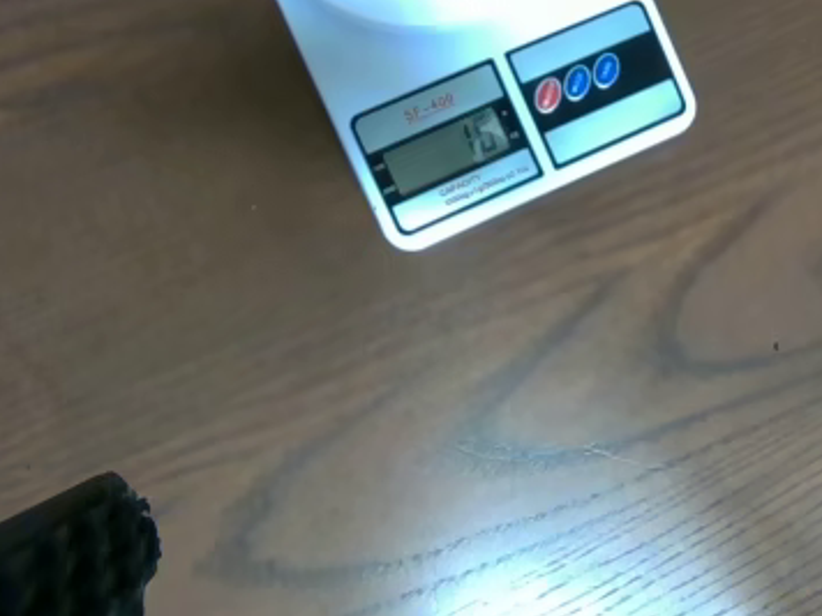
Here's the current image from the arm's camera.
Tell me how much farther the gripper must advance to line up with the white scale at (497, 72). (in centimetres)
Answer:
25.9 centimetres
